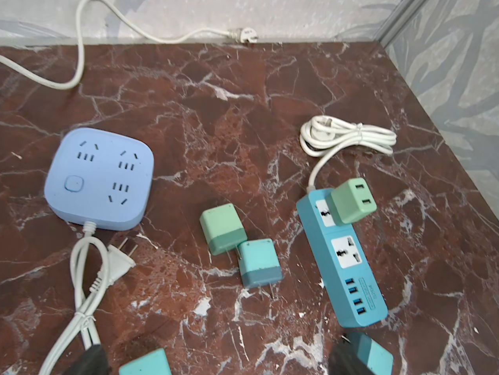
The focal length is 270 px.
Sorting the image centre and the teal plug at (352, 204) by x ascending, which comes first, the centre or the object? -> the centre
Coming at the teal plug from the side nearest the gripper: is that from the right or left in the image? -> left
